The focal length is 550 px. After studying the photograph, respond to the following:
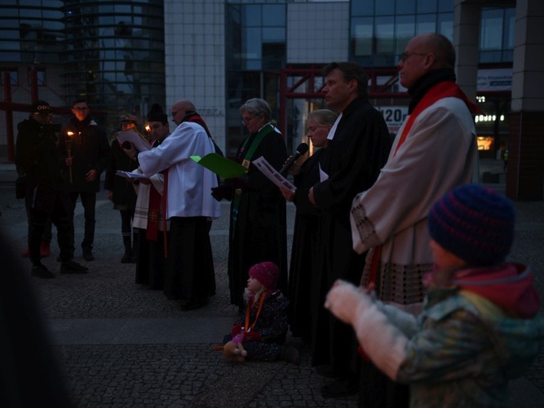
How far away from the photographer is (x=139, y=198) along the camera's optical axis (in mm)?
5938

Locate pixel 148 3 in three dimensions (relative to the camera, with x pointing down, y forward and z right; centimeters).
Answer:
(-1110, 3054, -687)

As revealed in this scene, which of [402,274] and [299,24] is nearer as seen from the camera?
[402,274]

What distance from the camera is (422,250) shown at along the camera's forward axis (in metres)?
2.60

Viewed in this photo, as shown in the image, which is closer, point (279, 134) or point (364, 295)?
point (364, 295)

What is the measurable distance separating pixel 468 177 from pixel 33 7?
123ft

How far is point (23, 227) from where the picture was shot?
10.0 m

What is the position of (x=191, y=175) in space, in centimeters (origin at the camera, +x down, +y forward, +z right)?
(-27, 525, -77)

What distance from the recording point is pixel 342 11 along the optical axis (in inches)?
1285

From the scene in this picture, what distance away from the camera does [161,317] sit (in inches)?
201

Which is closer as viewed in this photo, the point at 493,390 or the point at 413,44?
the point at 493,390

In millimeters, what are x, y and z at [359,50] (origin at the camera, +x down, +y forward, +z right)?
(-9133, 32809, 5182)

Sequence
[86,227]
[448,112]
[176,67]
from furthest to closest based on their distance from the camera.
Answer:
[176,67], [86,227], [448,112]

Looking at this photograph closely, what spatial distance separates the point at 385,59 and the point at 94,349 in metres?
30.7

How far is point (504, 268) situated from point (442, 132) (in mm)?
997

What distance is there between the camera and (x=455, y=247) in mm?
1686

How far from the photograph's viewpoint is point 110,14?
30.2 m

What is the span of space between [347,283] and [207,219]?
150 inches

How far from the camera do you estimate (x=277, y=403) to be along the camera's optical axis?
3.37 metres

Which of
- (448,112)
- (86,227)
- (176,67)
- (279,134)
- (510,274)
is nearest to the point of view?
(510,274)

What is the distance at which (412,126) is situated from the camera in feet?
8.64

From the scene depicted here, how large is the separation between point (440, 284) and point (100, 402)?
2511mm

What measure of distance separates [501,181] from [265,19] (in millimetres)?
16838
